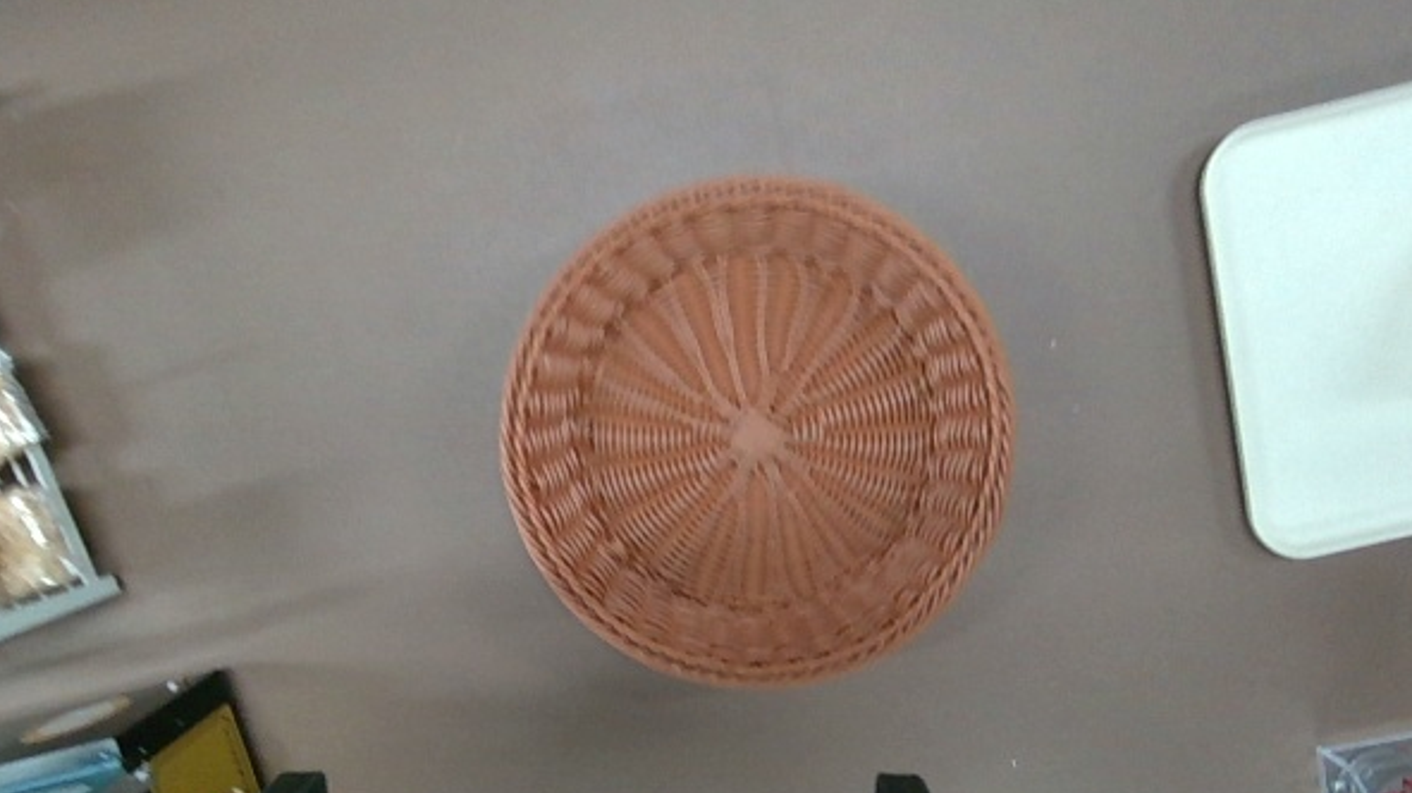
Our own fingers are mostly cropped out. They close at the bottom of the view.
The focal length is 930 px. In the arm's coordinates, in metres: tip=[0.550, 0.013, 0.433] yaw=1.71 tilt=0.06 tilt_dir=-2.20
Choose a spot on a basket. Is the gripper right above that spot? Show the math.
Basket: pixel (756, 431)
Where the gripper would land: (686, 495)
Offset right in the image ≈ 0.043 m
Offset up in the image ≈ 0.039 m
Image right, in the arm's axes = (cos(yaw), sin(yaw)) = (cos(1.71), sin(1.71)) = (-0.139, 0.990)
Image up, in the arm's axes = (-sin(yaw), cos(yaw)) = (-0.990, -0.139)
Move = offset right × image right + offset up × image up = 0.043 × (-0.139, 0.990) + 0.039 × (-0.990, -0.139) = (-0.045, 0.037) m
Target = tip + move = (0.550, 0.013) + (-0.045, 0.037) = (0.505, 0.050) m
Length of the move = √((-0.045)² + 0.037²) = 0.058 m
Lined up (within 0.02 m)? 0.058 ≥ 0.02, so no
